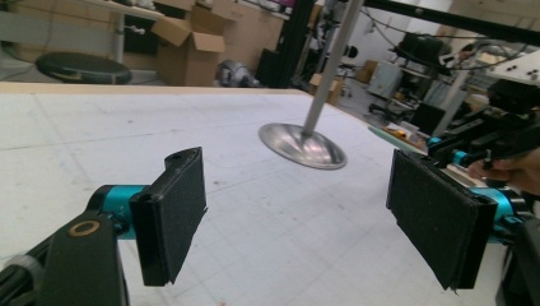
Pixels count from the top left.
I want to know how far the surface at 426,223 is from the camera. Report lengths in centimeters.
8.2 cm.
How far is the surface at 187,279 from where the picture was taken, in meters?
0.189 m.
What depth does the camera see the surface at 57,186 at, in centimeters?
22.8 cm.
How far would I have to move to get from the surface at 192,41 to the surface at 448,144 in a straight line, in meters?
2.133 m.
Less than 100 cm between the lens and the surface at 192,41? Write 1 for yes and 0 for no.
0
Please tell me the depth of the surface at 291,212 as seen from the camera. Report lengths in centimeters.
28.8 cm.
